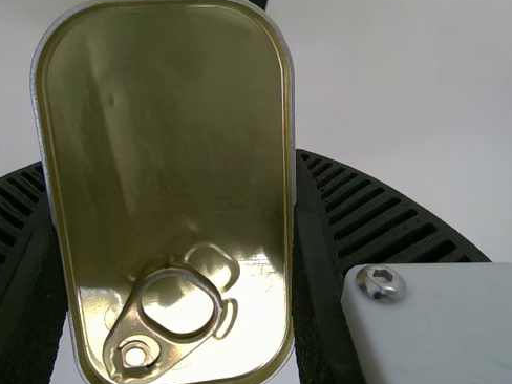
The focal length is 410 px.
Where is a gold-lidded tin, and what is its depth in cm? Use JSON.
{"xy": [163, 93], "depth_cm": 8.8}
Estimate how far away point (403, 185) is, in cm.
25.5
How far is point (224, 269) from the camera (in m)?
0.093
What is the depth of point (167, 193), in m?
0.090
